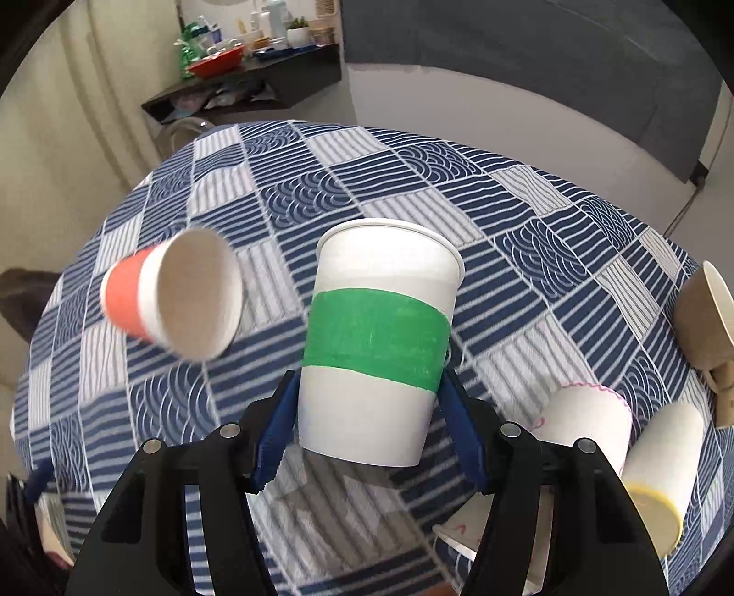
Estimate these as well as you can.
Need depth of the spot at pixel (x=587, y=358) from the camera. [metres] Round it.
0.15 m
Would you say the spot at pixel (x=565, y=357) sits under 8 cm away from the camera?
No
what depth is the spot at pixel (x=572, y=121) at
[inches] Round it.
19 in
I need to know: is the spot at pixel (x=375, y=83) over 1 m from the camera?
No
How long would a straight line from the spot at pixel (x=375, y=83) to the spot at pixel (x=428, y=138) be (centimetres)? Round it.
61 cm
